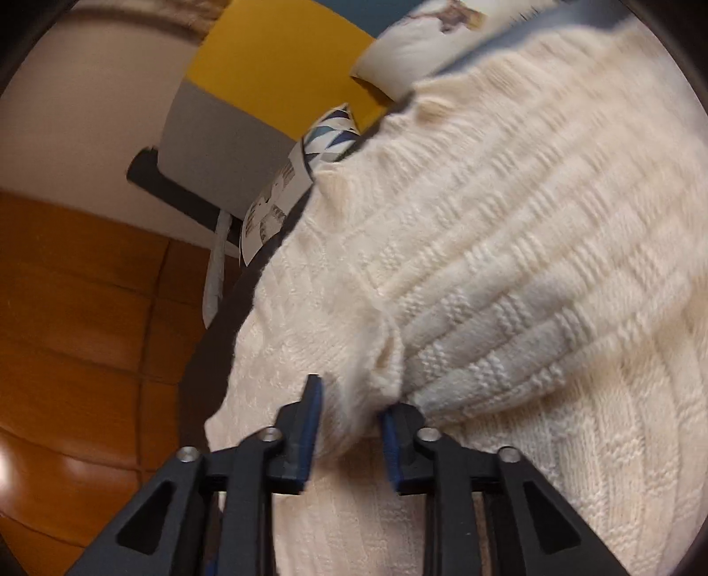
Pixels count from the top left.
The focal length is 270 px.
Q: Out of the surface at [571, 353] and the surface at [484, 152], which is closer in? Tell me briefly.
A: The surface at [571, 353], it seems.
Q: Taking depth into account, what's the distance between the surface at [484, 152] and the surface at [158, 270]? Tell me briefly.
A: About 138 centimetres, straight-line.
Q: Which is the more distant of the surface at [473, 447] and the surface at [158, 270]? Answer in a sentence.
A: The surface at [158, 270] is deeper.
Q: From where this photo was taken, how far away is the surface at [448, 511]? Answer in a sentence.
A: I'd say 5 centimetres.
